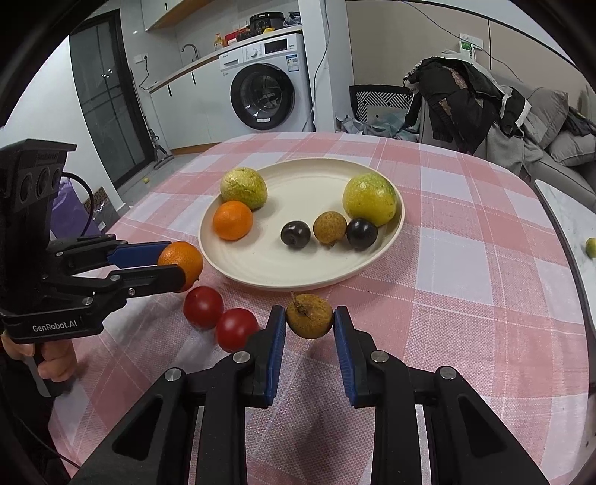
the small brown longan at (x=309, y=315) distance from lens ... 109mm
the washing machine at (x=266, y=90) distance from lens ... 1233mm
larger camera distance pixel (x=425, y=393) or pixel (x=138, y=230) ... Pixel (x=138, y=230)
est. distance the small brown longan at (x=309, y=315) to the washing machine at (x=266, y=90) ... 1651mm
